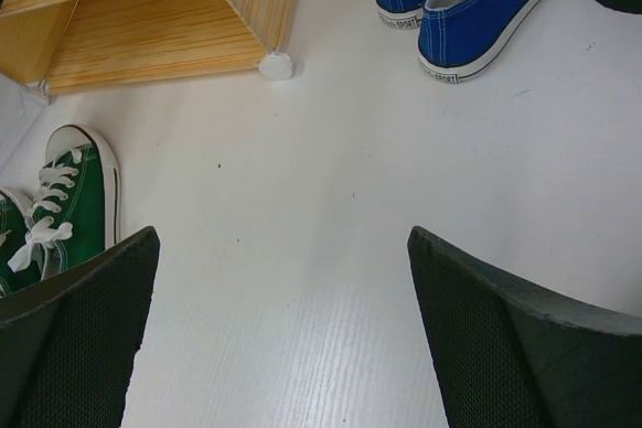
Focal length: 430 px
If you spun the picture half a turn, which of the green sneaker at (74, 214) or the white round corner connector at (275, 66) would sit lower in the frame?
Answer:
The white round corner connector
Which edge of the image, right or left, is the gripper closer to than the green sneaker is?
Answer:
Right
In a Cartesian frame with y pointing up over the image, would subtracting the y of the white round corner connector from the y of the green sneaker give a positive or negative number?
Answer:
Negative
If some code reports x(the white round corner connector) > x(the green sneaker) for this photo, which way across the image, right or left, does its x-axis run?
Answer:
Right
